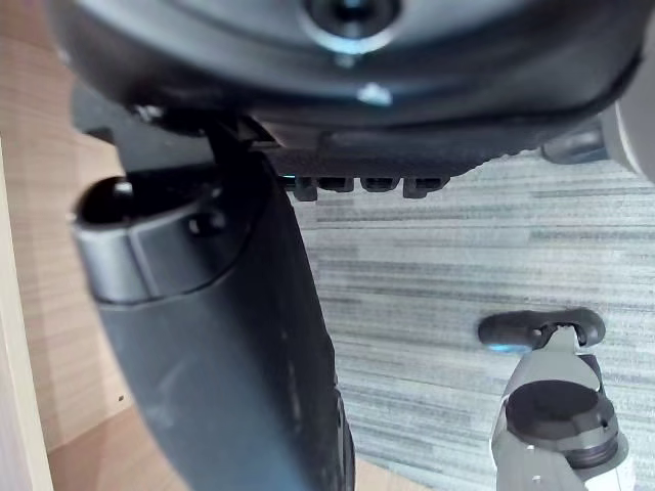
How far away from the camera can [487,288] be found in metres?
0.558

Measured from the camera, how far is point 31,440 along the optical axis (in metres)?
0.309

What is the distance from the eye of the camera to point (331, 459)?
7.9 centimetres

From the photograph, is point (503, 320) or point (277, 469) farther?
point (503, 320)

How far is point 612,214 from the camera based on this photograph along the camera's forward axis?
477 millimetres

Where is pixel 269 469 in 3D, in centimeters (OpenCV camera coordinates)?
(-1.3, 4.5, 6.3)

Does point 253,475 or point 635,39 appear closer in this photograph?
point 635,39

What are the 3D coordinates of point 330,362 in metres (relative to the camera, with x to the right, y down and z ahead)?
(-0.001, 0.032, 0.088)

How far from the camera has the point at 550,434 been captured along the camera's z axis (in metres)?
0.262

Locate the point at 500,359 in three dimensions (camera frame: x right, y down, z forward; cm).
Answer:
(30.8, 20.0, 56.7)

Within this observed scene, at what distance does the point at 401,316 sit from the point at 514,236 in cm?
25.4

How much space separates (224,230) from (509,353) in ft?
2.101

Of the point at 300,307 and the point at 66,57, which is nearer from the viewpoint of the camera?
the point at 66,57

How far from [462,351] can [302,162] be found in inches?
24.54

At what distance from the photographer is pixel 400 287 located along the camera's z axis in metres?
0.621

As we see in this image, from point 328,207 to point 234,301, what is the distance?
614 millimetres

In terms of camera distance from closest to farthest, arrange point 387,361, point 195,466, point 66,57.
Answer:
point 66,57 → point 195,466 → point 387,361

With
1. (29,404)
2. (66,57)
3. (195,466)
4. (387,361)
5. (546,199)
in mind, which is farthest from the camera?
(387,361)

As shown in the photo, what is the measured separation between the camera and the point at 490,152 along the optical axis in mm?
64

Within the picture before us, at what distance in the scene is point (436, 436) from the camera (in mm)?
635

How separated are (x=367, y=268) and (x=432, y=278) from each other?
129 mm

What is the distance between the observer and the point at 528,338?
20.99 inches

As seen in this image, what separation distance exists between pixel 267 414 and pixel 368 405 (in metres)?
0.702
